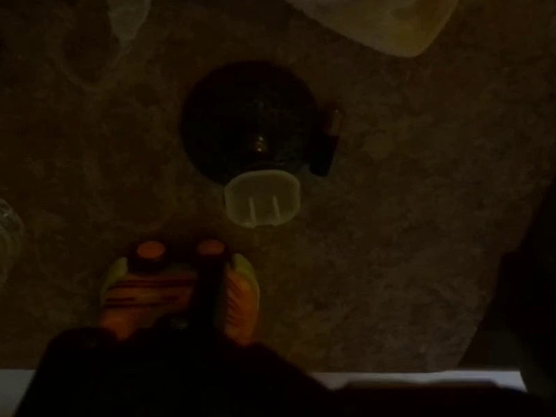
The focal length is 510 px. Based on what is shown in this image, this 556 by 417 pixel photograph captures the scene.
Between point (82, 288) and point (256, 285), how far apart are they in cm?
14.1

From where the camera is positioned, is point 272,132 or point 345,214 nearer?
point 272,132

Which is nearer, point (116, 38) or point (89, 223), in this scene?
point (116, 38)

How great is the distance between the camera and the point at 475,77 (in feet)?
1.14

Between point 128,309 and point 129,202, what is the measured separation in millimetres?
77

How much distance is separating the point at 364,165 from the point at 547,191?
157 millimetres

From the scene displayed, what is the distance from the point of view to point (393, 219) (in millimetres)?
405

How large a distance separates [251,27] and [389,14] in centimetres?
8.3

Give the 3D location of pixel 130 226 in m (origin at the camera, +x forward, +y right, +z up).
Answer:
(0.378, -0.111, -0.013)

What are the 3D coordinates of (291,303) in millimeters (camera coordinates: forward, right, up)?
(441, 11, -83)

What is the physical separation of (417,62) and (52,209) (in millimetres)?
274

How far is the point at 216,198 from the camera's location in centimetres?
37.3

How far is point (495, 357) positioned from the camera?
0.53m

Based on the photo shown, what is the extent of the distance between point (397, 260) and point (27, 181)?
292mm

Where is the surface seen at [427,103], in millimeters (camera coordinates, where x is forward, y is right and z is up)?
(353, 104, 73)

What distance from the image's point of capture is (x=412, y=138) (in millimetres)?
367

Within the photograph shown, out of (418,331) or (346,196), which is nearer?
(346,196)

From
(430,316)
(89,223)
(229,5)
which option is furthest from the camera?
(430,316)

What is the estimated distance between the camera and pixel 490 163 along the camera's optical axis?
38.8 cm

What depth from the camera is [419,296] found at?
0.46 meters

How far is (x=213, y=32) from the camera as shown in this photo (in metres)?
0.31

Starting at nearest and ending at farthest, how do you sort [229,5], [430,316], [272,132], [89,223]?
[229,5] < [272,132] < [89,223] < [430,316]

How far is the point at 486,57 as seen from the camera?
1.115ft
